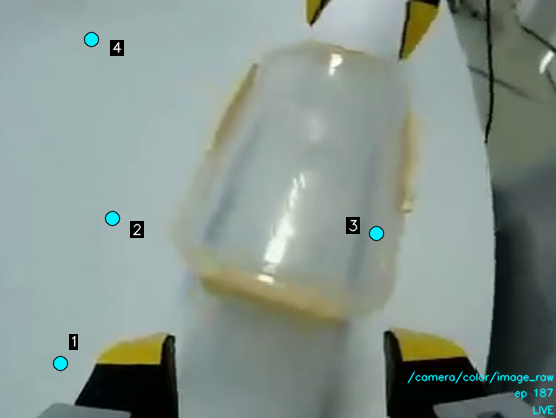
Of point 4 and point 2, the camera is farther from point 4.
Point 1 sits 162 mm from the camera.
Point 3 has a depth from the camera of 227 mm.
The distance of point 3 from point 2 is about 197 mm.
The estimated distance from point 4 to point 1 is 362 mm.
